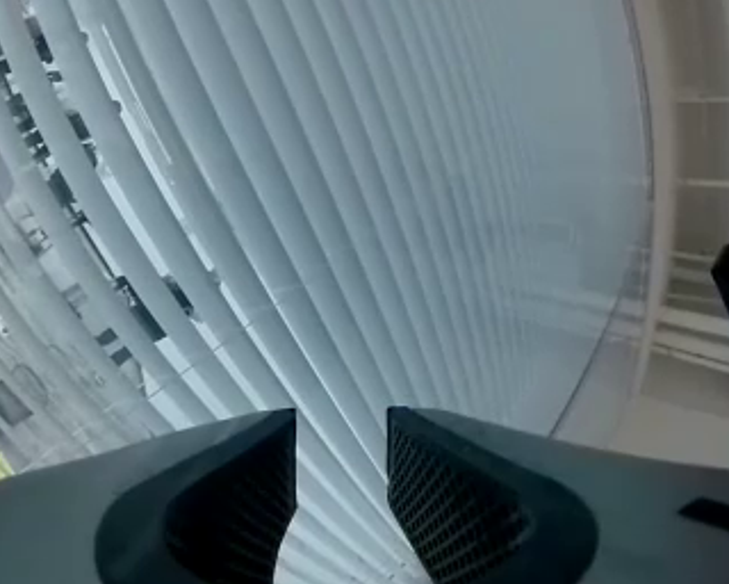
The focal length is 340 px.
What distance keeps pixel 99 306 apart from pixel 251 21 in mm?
166

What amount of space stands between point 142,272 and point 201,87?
9.7 cm

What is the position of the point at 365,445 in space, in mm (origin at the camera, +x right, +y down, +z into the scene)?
(2, 132, 286)

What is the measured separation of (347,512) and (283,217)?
27.5cm

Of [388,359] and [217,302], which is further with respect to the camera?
[388,359]

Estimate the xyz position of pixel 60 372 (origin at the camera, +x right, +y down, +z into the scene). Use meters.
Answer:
(-0.149, 0.045, 0.135)

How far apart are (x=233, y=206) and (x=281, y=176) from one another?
32 millimetres

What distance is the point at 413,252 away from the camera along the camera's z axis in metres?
0.259

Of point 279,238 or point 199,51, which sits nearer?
point 199,51

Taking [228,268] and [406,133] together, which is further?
[406,133]

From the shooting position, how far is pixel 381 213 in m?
0.230

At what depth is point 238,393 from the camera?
20.0 cm

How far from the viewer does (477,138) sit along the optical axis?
10.78 inches

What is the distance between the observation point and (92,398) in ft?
0.485

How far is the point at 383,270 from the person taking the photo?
245mm

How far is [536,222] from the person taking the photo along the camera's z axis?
0.373 metres

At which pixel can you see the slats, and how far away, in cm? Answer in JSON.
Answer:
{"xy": [292, 78], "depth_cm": 16.6}

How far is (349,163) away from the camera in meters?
0.204
